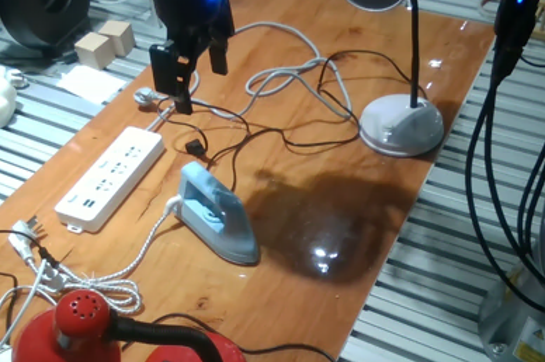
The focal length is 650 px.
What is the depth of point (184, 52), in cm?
75.7
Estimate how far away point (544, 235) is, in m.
0.698
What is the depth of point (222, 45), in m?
0.825
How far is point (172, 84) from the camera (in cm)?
74.8
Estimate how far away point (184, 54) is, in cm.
75.9
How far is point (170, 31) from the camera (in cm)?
73.8
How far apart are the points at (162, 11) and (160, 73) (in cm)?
6.8
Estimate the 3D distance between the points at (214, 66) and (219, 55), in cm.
2.3
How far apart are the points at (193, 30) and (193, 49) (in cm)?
2.2
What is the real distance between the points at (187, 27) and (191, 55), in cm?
3.3
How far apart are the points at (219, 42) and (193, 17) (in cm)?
8.9
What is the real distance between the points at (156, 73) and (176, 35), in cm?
4.9
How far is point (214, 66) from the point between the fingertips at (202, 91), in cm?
4.5
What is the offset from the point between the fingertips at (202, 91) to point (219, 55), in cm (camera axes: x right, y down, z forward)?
2.2, -4.8, 0.1
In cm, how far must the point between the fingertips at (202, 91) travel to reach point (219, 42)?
6.8
